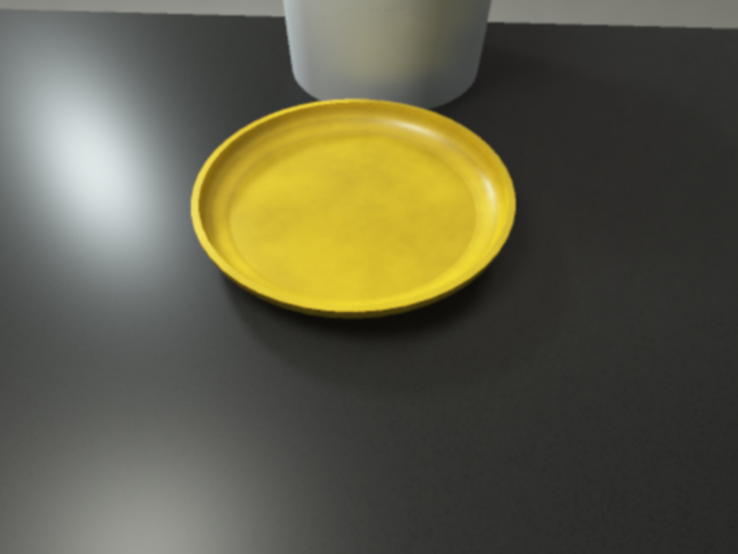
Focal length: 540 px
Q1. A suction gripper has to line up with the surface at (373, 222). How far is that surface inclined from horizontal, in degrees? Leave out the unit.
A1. 0

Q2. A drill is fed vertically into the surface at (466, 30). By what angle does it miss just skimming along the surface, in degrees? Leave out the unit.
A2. 2

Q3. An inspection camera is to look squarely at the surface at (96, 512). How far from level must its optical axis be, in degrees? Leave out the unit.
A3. 90

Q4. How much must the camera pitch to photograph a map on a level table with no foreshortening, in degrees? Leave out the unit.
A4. 41

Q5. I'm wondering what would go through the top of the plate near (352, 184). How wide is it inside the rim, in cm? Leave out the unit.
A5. 19

